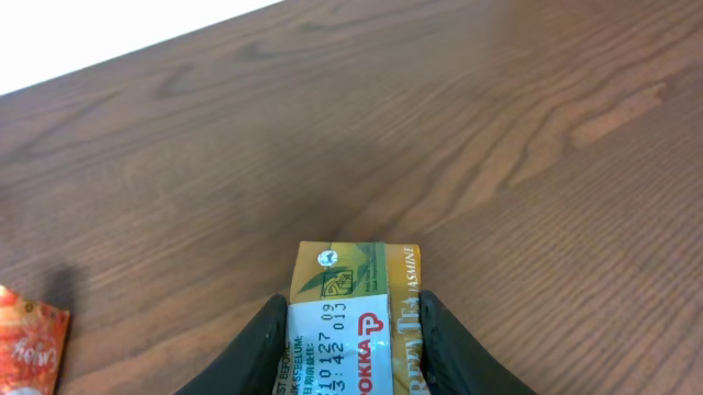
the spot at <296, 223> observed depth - 0.258 metres.
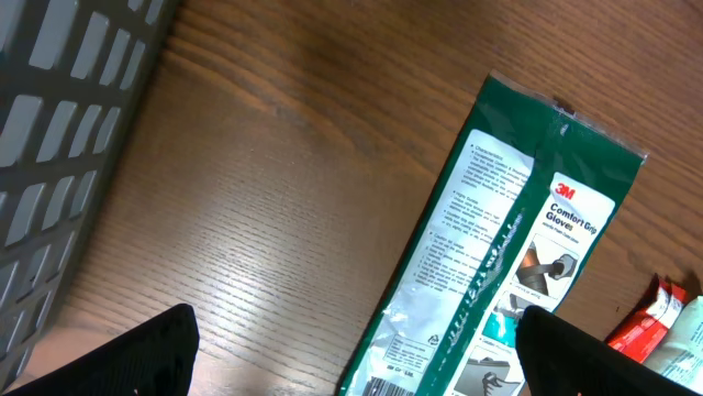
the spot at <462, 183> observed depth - 0.251 metres.
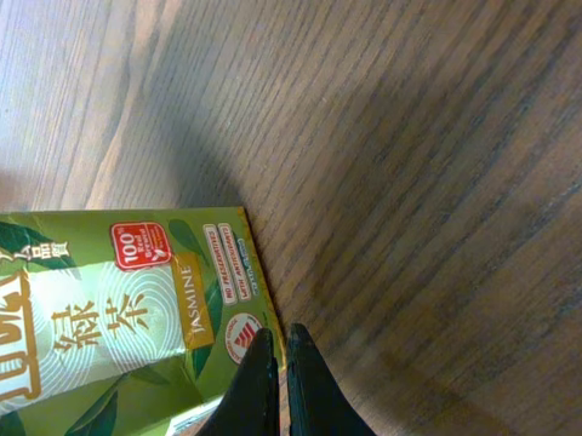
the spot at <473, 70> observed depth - 0.088 metres.
